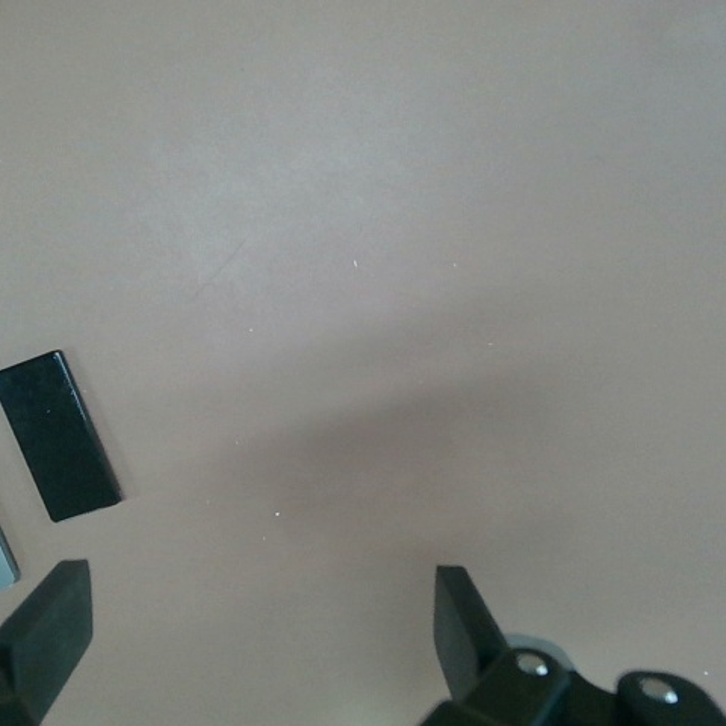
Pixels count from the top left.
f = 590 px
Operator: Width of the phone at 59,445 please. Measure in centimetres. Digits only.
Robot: 7.5
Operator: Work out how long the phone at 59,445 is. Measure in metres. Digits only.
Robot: 0.158
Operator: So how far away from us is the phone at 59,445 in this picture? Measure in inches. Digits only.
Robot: 22.1
